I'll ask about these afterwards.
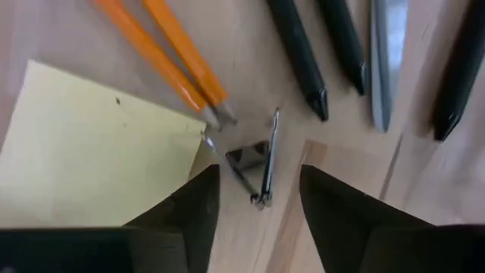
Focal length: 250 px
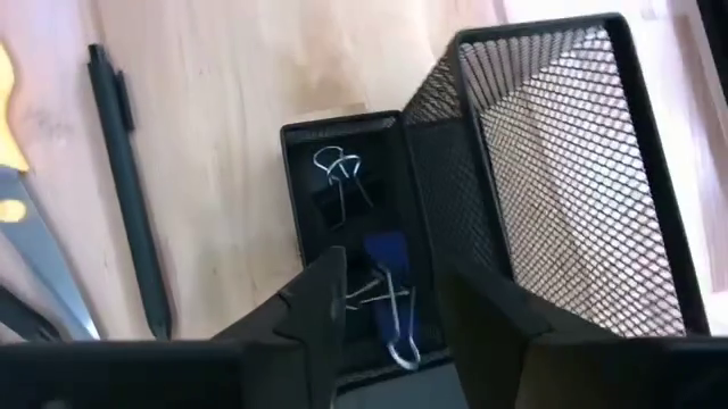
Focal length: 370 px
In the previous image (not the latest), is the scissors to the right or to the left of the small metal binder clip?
right

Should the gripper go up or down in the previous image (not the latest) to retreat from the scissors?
down

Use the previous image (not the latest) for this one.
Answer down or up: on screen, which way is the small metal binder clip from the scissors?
down

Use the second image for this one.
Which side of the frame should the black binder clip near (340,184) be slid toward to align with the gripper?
right

